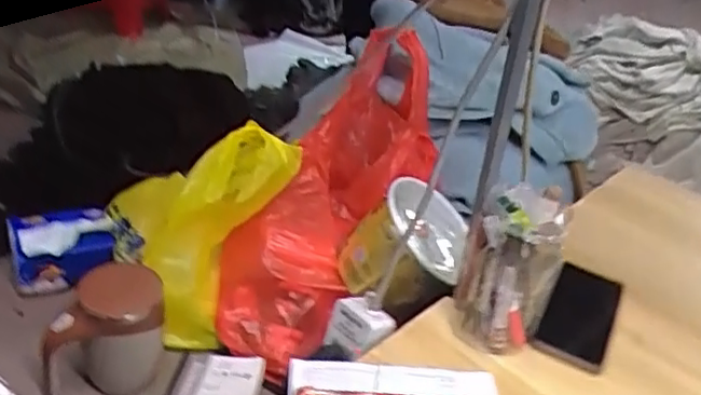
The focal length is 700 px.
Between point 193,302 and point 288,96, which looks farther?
point 288,96

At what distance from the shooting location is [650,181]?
3.287 feet

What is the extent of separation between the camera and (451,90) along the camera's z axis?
3.239 feet

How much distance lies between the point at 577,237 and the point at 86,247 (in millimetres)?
623

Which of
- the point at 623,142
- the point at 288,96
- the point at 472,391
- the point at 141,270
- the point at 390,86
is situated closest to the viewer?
the point at 472,391

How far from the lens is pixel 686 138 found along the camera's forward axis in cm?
203.3

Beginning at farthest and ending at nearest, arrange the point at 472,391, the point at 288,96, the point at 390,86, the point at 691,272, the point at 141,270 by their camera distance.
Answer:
1. the point at 288,96
2. the point at 390,86
3. the point at 691,272
4. the point at 141,270
5. the point at 472,391

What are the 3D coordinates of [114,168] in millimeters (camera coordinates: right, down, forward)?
(-539, -65, 1595)

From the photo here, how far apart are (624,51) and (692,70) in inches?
9.51

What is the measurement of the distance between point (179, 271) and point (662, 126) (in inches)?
67.40

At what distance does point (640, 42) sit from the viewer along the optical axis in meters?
2.298

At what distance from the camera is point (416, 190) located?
861 millimetres

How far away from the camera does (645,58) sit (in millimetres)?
2266

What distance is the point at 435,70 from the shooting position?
0.984 m

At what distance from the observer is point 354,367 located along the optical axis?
642mm

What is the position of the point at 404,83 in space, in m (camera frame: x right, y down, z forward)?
(0.079, -0.164, 1.005)

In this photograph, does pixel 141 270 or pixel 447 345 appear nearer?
pixel 447 345

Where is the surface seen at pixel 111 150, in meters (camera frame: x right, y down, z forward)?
(-0.557, -0.109, 1.624)

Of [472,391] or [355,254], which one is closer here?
[472,391]

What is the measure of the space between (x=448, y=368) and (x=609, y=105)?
1.844 meters

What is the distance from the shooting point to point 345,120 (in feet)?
3.510

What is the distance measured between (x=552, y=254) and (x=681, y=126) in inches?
64.73

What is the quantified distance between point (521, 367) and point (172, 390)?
0.398m
